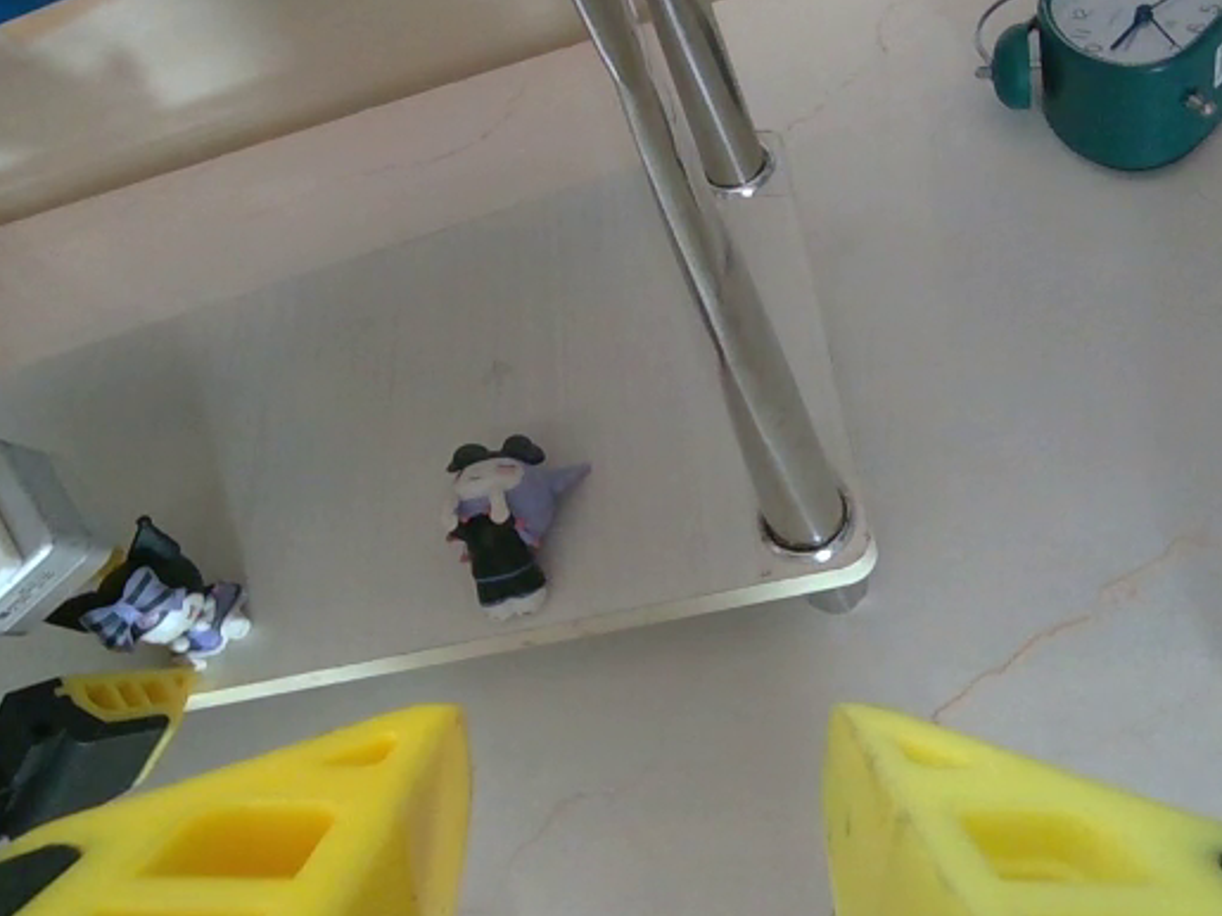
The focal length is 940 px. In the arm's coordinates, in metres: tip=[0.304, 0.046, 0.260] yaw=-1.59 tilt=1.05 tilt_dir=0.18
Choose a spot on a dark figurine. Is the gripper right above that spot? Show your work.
Dark figurine: at (504, 501)
Where the gripper would land: (897, 912)
Gap right in the picture ≈ -0.098 m
Gap up in the picture ≈ 0.112 m
Picture right, in the arm's axes = (cos(yaw), sin(yaw)) = (cos(-1.59), sin(-1.59)) = (-0.019, -1.000)
Picture up, in the arm's axes = (-sin(yaw), cos(yaw)) = (1.000, -0.019)
Move = gap right · picture right + gap up · picture up = -0.098 · (-0.019, -1.000) + 0.112 · (1.000, -0.019) = (0.114, 0.096) m
Target = tip + move = (0.304, 0.046) + (0.114, 0.096) = (0.418, 0.142) m
Length of the move = √(0.114² + 0.096²) = 0.149 m
Lined up (within 0.02 m)? 0.149 ≥ 0.02, so no
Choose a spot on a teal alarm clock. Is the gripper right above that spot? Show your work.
Teal alarm clock: at (1147, 20)
Where the gripper would land: (897, 912)
Gap right in the picture ≈ 0.144 m
Gap up in the picture ≈ 0.306 m
Picture right, in the arm's axes = (cos(yaw), sin(yaw)) = (cos(-1.59), sin(-1.59)) = (-0.019, -1.000)
Picture up, in the arm's axes = (-sin(yaw), cos(yaw)) = (1.000, -0.019)
Move = gap right · picture right + gap up · picture up = 0.144 · (-0.019, -1.000) + 0.306 · (1.000, -0.019) = (0.303, -0.150) m
Target = tip + move = (0.304, 0.046) + (0.303, -0.150) = (0.607, -0.104) m
Length of the move = √(0.303² + (-0.150)²) = 0.338 m
Lined up (within 0.02 m)? 0.338 ≥ 0.02, so no
